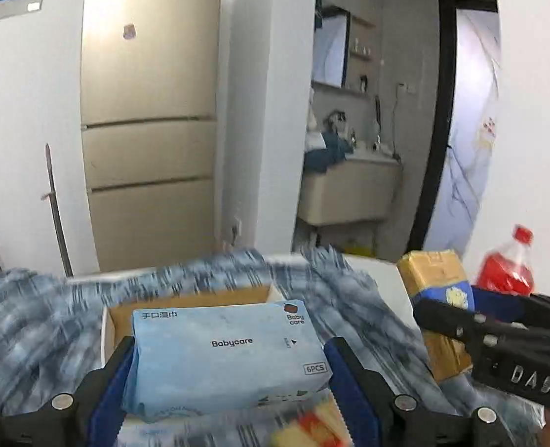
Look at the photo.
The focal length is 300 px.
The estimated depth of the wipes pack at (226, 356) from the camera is 10.0 centimeters.
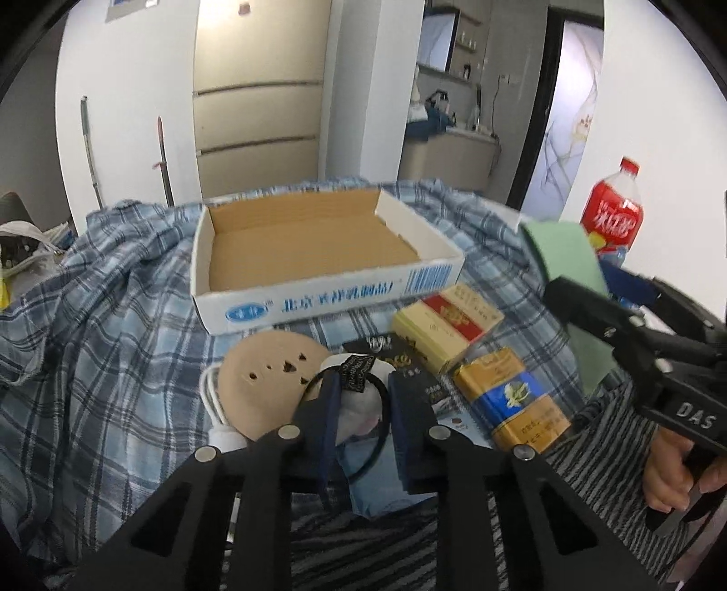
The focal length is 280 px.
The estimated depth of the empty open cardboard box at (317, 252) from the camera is 29.7 centimeters.
